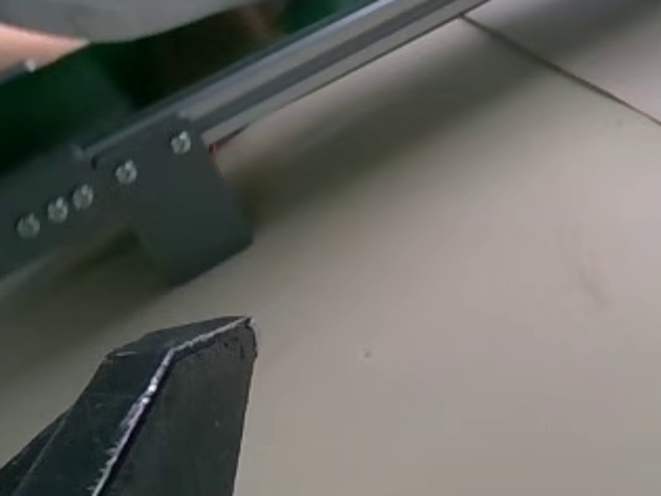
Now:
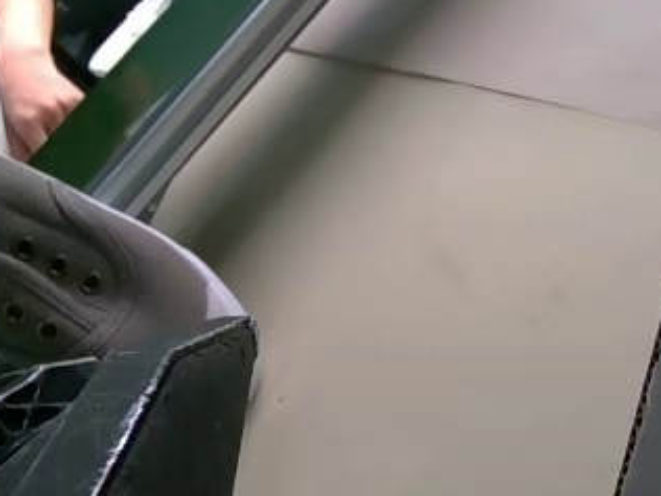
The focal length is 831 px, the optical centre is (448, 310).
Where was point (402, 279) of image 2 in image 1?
[531, 279]
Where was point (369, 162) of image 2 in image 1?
[516, 151]
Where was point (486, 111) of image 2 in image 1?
[658, 148]
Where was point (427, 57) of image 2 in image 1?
[605, 72]
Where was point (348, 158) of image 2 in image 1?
[494, 138]
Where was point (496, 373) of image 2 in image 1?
[622, 411]
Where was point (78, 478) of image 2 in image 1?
on the gripper
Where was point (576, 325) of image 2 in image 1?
out of view
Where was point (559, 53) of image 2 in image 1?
out of view
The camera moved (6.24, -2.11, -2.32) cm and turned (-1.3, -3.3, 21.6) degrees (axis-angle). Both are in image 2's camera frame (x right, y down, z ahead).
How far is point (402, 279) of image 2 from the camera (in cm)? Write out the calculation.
In image 1: (531, 279)
Lens distortion: small
Without the rotation = (531, 279) rotated by (1.3, 3.3, -21.6) degrees = (558, 223)
Shift in x = 558 − 402 = 156 px
Pixels from centre = 558 − 448 = 110 px
Depth = (focal length × move right − pixels from centre × move ahead) ÷ shift = (831 × 6.24 − 110 × (-2.32)) ÷ 156 = (5185.44 − (-255.2)) ÷ 156 = 5440.64 ÷ 156 = 34.9 cm
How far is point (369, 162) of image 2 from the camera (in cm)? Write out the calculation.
In image 1: (516, 151)
Lens distortion: small
Without the rotation = (516, 151) rotated by (1.3, 3.3, -21.6) degrees = (496, 108)
Shift in x = 496 − 369 = 127 px
Pixels from centre = 496 − 448 = 48 px
Depth = (focal length × move right − pixels from centre × move ahead) ÷ shift = (831 × 6.24 − 48 × (-2.32)) ÷ 127 = (5185.44 − (-111.36)) ÷ 127 = 5296.8 ÷ 127 = 41.7 cm
